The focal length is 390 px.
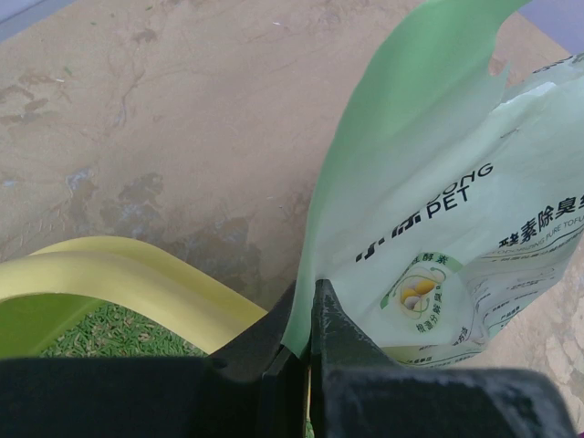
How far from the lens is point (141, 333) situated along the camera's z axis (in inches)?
11.94

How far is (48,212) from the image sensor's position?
0.330 metres

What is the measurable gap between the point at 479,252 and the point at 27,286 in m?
0.186

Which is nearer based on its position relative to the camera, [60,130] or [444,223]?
[444,223]

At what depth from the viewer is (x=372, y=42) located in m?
0.450

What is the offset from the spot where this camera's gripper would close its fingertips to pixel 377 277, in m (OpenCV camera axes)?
(0.028, -0.002, 0.014)

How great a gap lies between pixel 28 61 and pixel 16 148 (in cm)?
8.7

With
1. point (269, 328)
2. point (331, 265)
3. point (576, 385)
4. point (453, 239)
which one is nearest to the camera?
point (269, 328)

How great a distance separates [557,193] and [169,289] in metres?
0.181

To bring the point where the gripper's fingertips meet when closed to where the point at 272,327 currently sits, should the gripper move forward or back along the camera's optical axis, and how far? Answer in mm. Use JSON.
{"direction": "back", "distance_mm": 53}

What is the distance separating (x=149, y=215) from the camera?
0.341 meters

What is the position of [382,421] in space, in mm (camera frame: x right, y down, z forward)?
(7, 16, 29)

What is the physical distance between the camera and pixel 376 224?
144 mm

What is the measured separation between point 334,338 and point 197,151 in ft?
1.015

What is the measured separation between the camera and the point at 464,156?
142mm

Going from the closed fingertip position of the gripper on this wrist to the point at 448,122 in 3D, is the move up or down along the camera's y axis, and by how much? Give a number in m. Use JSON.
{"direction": "up", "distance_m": 0.059}

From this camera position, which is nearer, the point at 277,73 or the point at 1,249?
the point at 1,249

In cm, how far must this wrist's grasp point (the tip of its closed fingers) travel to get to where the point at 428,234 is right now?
5.6

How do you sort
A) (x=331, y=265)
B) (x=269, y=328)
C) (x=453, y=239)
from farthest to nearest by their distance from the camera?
(x=453, y=239)
(x=331, y=265)
(x=269, y=328)

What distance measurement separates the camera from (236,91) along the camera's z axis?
1.300 ft

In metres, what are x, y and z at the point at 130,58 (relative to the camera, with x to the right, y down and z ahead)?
(-0.152, -0.152, 0.389)

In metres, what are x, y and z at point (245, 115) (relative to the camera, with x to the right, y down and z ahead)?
(-0.044, -0.101, 0.389)

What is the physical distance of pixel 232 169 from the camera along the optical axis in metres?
0.367

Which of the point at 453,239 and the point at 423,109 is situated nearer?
the point at 423,109

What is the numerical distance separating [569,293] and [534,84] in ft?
1.103

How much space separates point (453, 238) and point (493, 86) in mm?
66

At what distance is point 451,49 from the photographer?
105 millimetres
